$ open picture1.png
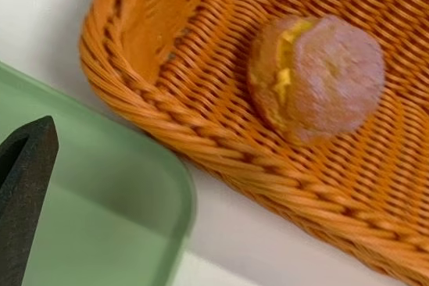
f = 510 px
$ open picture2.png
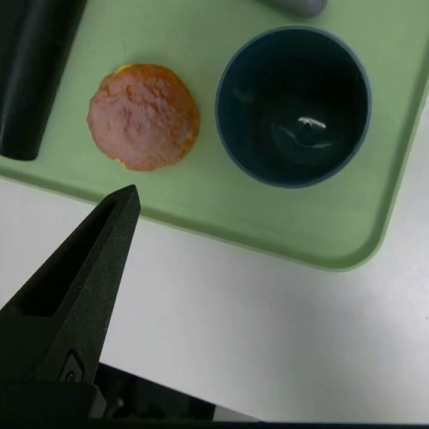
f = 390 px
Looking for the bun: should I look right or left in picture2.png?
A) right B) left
B) left
